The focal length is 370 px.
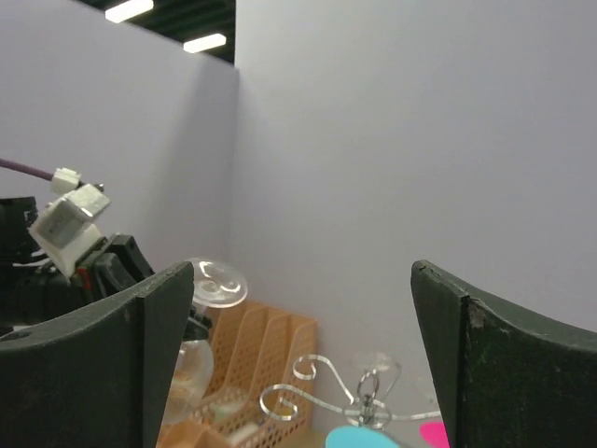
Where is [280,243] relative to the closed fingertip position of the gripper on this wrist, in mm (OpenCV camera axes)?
(-63, 21, 813)

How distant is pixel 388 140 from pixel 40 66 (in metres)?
0.690

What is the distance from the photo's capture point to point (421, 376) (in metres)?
0.756

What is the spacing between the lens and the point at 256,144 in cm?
100.4

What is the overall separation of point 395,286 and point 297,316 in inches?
10.59

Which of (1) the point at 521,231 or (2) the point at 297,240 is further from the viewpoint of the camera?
(2) the point at 297,240

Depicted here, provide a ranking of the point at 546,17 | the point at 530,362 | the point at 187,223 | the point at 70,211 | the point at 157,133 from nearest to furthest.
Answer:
the point at 530,362
the point at 70,211
the point at 546,17
the point at 157,133
the point at 187,223

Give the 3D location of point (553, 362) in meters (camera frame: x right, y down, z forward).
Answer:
(0.045, 0.024, 0.065)

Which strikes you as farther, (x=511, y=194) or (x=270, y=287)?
(x=270, y=287)

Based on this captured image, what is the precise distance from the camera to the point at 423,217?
0.749m

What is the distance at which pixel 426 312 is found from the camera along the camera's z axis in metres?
0.132

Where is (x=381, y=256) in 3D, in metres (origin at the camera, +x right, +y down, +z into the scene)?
(0.167, 0.059, 0.803)

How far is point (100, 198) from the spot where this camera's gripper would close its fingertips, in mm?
230

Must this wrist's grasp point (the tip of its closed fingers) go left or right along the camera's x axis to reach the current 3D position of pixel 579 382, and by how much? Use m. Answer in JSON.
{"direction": "right", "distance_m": 0.046}

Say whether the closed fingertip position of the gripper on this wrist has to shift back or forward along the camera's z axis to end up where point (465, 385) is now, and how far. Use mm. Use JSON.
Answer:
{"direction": "back", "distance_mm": 48}

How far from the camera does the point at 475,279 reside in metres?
0.694

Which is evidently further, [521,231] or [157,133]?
[157,133]

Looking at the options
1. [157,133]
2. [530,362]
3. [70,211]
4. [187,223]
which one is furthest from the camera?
[187,223]

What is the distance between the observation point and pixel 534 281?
63.7cm

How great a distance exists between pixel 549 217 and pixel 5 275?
754 mm

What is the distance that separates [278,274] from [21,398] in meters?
0.911

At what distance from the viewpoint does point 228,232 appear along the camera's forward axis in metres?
1.064

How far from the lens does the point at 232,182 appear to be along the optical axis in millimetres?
1057

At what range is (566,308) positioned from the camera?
0.611 m

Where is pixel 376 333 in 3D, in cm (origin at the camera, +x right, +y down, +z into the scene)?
(15.9, 23.2, 81.2)

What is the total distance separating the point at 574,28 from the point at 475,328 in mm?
732

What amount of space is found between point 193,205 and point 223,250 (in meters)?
0.166
